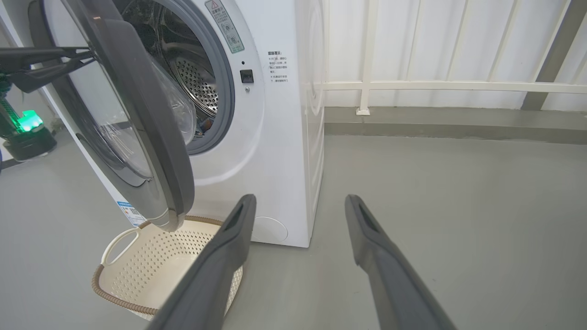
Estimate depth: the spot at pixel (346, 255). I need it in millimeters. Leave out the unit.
578
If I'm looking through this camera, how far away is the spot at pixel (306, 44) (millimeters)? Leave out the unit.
371
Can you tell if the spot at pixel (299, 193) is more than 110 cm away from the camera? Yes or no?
no
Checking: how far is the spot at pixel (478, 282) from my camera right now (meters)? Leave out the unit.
0.487
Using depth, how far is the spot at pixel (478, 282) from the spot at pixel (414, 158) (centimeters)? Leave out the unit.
52.9
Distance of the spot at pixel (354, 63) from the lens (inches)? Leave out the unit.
42.4
